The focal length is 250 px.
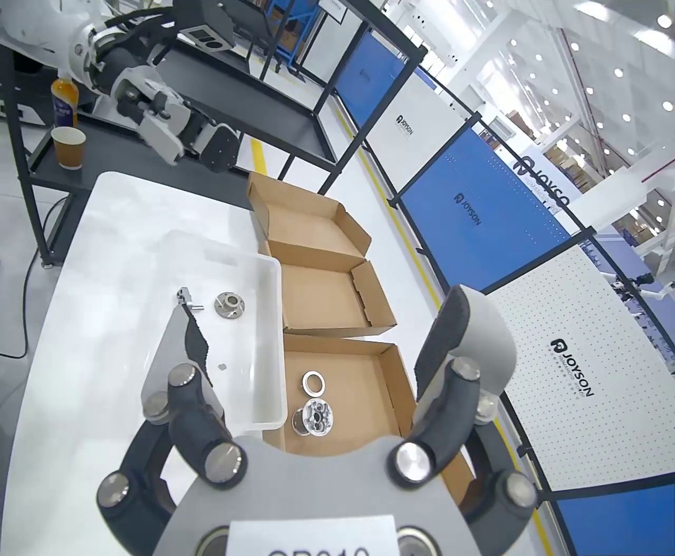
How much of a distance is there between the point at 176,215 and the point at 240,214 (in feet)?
0.488

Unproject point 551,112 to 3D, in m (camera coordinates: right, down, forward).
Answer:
(4.424, -3.205, 4.594)

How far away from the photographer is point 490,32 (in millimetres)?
3844

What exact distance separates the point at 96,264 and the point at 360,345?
51.5 centimetres

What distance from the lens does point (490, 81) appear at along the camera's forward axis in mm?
4640

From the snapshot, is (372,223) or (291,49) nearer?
(372,223)

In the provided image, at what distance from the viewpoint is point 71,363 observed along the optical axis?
315 mm

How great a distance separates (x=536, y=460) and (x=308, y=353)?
6.984 ft

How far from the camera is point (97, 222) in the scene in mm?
445

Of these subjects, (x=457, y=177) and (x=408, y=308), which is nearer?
(x=408, y=308)

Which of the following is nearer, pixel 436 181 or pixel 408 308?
pixel 408 308

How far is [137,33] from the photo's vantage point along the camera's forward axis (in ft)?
0.764

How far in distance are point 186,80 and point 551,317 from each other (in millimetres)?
2398

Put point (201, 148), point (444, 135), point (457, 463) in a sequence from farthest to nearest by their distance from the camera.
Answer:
point (444, 135) → point (457, 463) → point (201, 148)

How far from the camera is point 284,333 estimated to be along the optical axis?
48.7 centimetres

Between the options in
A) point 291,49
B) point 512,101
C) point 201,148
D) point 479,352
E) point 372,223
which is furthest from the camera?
point 512,101

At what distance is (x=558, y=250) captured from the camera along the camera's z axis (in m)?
1.854

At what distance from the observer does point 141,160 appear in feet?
2.854

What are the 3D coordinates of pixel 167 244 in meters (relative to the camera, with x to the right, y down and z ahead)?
(-0.297, -0.055, 0.468)

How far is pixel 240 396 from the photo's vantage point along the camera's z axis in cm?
40.0

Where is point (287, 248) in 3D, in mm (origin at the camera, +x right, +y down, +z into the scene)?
(-101, -61, 619)

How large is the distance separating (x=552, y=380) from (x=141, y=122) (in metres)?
2.355

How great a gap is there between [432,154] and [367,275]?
10.974 ft
